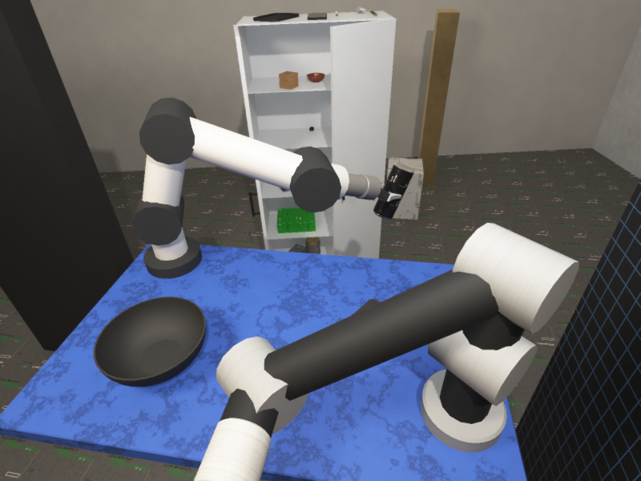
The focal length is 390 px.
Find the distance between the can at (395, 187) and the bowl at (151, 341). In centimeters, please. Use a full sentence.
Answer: The actual distance between the can at (395, 187) and the bowl at (151, 341) is close to 62.5 cm.
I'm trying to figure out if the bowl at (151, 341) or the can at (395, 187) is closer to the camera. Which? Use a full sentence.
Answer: Comparing the bowl at (151, 341) and the can at (395, 187), the smaller distance from the camera belongs to the bowl.
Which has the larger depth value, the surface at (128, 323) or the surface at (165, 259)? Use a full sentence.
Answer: From the camera's viewpoint, the farther of the surface at (128, 323) and the surface at (165, 259) is the surface at (165, 259).
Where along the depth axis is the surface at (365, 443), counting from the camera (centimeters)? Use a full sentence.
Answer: Along the camera's viewing axis, the surface at (365, 443) is 58.0 cm out.
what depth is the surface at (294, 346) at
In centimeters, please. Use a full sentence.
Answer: The camera sees the surface at (294, 346) at a depth of 52.8 cm.
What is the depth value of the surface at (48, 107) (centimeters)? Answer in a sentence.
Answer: The distance between the camera and the surface at (48, 107) comes out to 109.5 cm.
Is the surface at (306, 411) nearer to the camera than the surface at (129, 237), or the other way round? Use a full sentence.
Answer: The nearer to the camera, of the surface at (129, 237) and the surface at (306, 411), is the surface at (306, 411).
